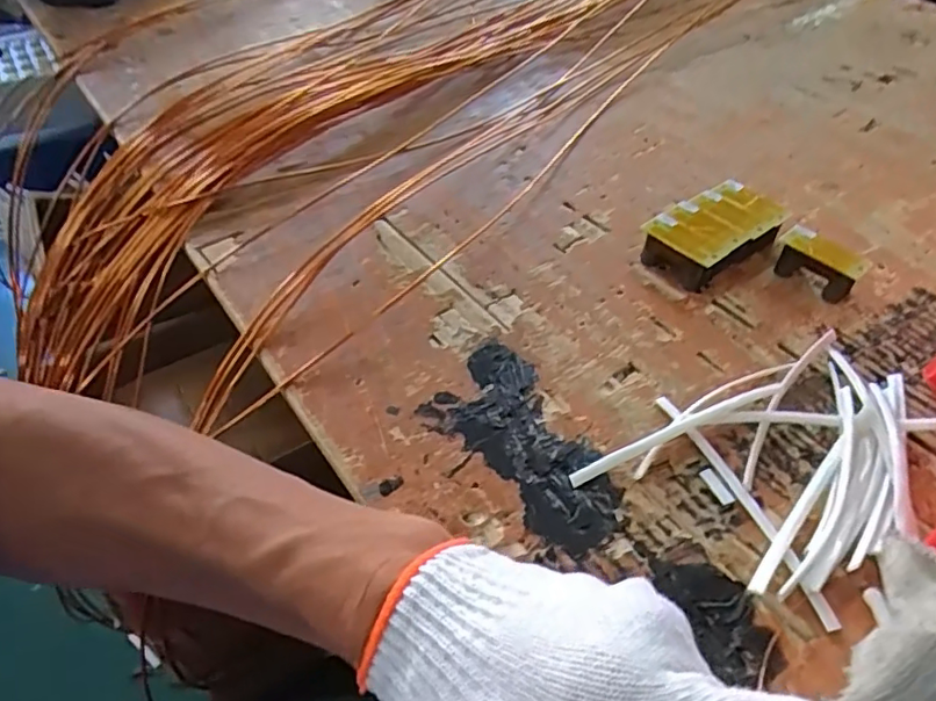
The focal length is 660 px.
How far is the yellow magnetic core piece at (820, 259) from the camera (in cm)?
55.4
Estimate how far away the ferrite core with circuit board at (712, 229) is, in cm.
58.3
